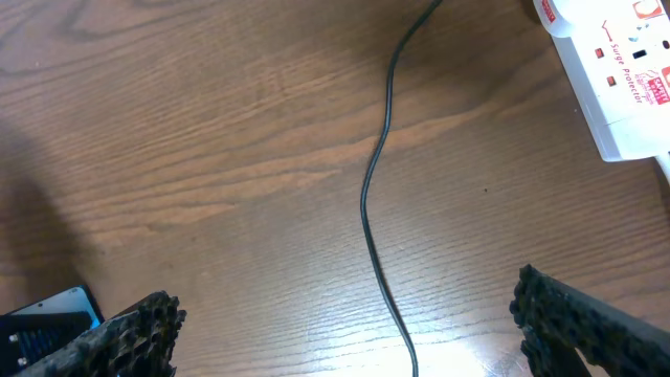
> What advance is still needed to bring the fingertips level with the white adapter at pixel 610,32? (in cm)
The forward distance from the fingertips along the gripper's axis to the white adapter at pixel 610,32 is 19.5cm.
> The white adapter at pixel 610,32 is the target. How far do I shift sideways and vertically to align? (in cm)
Depth aside, aligning with the white adapter at pixel 610,32 needs a move of 19.9cm right and 7.1cm up.
